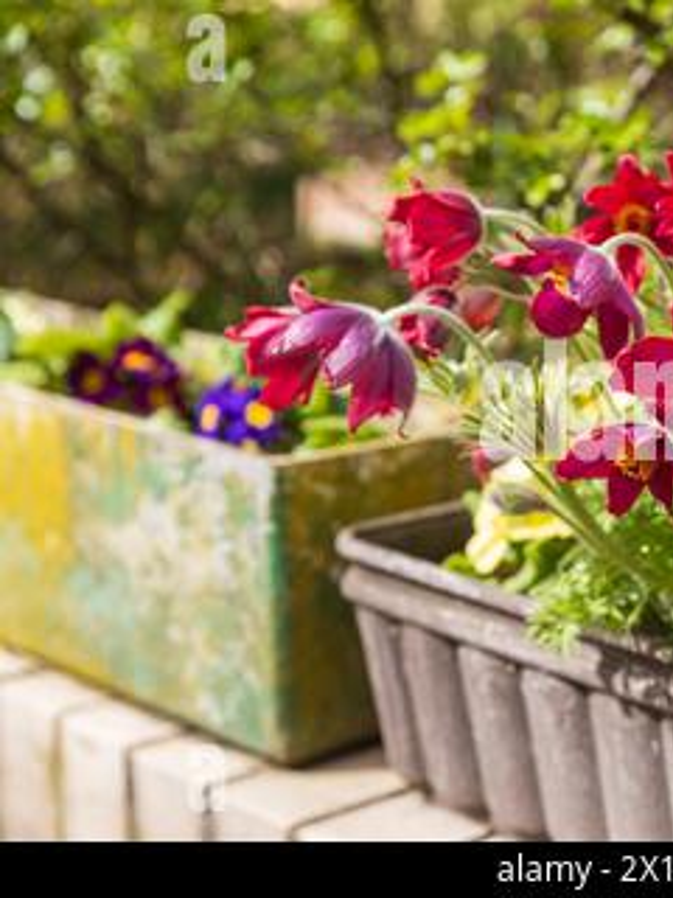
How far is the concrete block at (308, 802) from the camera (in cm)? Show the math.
Edge pixels: (211, 816), (406, 783)
Actual size ≈ 8.9 cm
Apparent size = √((406 − 211)² + (816 − 783)²) = 198 px
Focal length ≈ 3310 px
Distance = focal length × actual size ÷ apparent size = 3310 × 8.9 ÷ 198 = 148.8 cm
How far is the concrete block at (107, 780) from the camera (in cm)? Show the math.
Edge pixels: (117, 703), (117, 840)
Actual size ≈ 6.6 cm
Apparent size = 840 − 703 = 137 px
Distance = focal length × actual size ÷ apparent size = 3310 × 6.6 ÷ 137 = 159.5 cm
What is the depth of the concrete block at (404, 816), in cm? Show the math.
Edge pixels: (298, 831), (489, 830)
Actual size ≈ 8.4 cm
Apparent size = √((489 − 298)² + (831 − 830)²) = 191 px
Distance = focal length × actual size ÷ apparent size = 3310 × 8.4 ÷ 191 = 145.6 cm
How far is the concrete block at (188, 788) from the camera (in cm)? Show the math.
Edge pixels: (130, 766), (262, 766)
Actual size ≈ 6.1 cm
Apparent size = 262 − 130 = 132 px
Distance = focal length × actual size ÷ apparent size = 3310 × 6.1 ÷ 132 = 153.0 cm
